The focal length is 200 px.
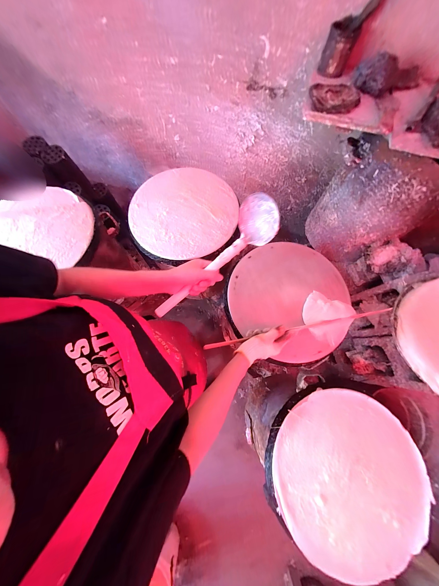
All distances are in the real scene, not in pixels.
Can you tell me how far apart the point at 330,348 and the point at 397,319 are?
0.27 m

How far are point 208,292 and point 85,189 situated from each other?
31.89 inches

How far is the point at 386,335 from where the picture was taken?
31.89 inches

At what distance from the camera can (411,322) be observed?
0.61 metres

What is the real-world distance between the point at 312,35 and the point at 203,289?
0.97 metres

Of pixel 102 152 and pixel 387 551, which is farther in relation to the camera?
pixel 102 152

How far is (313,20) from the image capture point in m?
0.63

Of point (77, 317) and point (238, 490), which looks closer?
point (77, 317)

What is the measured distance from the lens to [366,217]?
73.6cm

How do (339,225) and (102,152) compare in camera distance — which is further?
(102,152)

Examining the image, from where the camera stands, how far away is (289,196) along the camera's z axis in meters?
1.23

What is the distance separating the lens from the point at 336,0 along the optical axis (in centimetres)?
60.1

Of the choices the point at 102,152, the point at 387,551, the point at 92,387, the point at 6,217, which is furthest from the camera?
the point at 102,152

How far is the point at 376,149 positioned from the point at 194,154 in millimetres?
906

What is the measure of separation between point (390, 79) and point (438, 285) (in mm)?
625

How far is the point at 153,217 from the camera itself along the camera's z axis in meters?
0.67

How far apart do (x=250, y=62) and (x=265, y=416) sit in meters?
1.31

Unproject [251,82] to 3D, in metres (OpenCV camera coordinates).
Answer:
(0.130, -0.864, 0.803)

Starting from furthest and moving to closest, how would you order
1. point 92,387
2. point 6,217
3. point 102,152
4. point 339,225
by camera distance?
point 102,152 > point 339,225 > point 6,217 > point 92,387

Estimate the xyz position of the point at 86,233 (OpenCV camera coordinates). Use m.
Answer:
(-0.430, -0.192, 0.633)

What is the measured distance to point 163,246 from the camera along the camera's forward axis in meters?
0.64

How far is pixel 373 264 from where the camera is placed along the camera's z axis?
786 mm

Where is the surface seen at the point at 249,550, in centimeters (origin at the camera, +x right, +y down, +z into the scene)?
(16.6, 141.2, 107.2)
